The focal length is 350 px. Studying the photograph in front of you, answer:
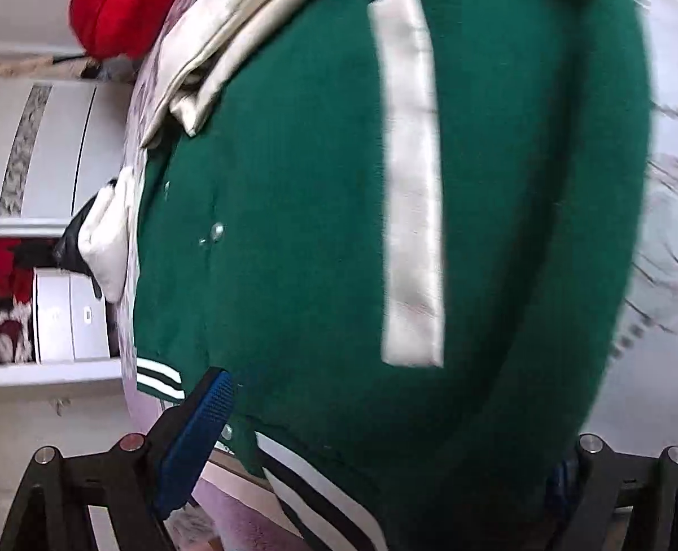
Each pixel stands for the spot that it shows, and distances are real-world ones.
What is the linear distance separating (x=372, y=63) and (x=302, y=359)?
0.15m

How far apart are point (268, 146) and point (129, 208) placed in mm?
766

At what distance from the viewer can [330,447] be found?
0.516 feet

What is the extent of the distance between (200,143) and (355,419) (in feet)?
0.89

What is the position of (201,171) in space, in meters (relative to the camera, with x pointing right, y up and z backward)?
(-0.122, 0.091, -0.277)

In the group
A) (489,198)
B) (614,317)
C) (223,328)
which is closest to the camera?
(614,317)

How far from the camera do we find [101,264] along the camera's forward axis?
28.98 inches

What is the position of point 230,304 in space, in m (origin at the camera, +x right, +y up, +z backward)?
(-0.071, -0.019, -0.218)

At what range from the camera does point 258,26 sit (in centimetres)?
20.5

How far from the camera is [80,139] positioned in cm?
140.2

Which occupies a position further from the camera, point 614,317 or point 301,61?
point 301,61

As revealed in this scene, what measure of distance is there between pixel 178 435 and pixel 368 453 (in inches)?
3.74

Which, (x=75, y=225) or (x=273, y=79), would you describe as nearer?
(x=273, y=79)

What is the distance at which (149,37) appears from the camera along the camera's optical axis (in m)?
0.87

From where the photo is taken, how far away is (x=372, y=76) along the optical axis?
14.1 centimetres

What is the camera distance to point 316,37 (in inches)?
6.71

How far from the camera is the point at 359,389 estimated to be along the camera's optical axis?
14.5 centimetres
